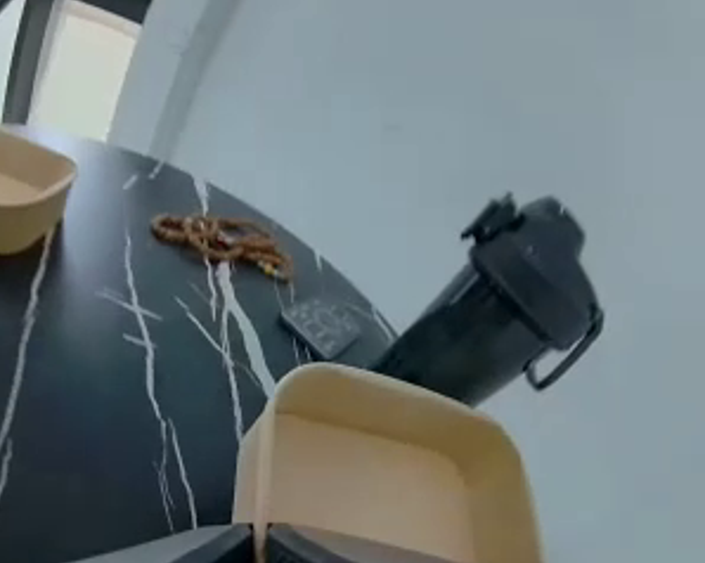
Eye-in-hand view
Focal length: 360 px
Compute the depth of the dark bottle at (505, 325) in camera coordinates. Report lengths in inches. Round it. ~8in.
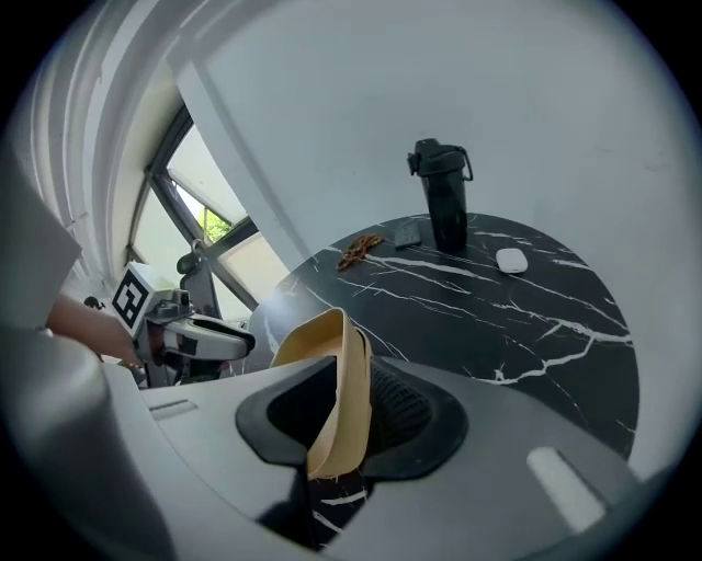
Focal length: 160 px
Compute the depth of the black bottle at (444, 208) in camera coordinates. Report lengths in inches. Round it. ~11in.
